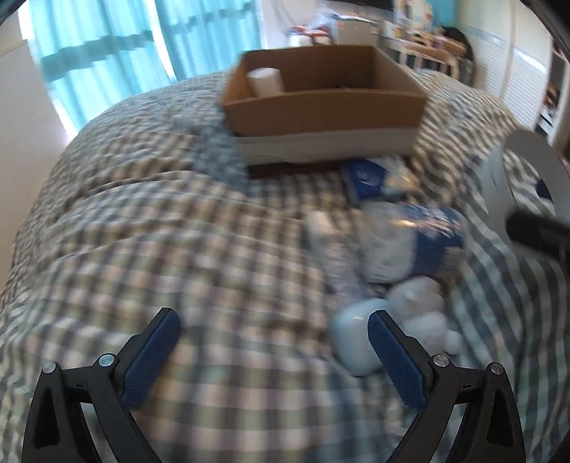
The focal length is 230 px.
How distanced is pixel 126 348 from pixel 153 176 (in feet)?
0.60

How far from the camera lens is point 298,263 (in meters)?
0.18

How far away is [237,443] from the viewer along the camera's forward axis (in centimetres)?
6.3

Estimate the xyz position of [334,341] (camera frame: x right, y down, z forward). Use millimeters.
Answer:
(33, 70, 136)

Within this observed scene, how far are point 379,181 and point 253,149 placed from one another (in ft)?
0.46

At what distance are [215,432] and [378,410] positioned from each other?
104mm

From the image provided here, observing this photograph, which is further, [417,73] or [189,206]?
[417,73]

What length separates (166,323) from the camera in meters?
0.09

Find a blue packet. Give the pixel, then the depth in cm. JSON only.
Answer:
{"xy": [373, 174], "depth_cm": 24.0}

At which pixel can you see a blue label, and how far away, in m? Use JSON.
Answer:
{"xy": [415, 239], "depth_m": 0.145}

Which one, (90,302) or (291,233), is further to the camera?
(291,233)

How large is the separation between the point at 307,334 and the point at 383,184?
0.18m

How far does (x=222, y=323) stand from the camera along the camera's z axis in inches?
4.29

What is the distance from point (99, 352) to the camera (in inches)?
2.93

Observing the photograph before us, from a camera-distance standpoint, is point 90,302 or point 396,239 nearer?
point 90,302

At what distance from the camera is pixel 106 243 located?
126mm

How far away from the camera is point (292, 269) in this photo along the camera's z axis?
16.7 cm

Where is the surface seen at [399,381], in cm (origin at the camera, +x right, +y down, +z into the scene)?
(4.6, 5.7, 6.9)

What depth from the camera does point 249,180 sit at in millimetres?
271

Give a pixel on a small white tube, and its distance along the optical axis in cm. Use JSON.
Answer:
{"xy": [320, 228], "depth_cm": 18.6}
